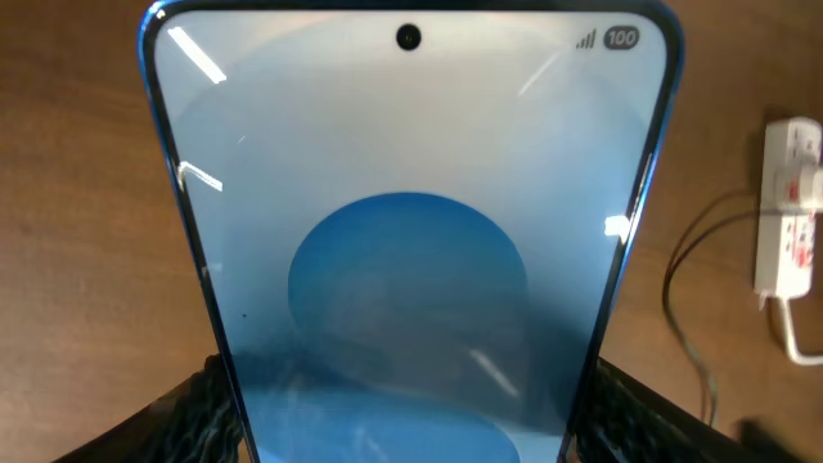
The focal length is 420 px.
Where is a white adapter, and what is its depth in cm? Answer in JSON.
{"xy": [792, 172], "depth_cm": 45.9}
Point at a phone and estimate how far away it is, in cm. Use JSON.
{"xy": [409, 140], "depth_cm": 6.8}
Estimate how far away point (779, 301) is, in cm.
51.2
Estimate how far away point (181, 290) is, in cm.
33.8
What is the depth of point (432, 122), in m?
0.07
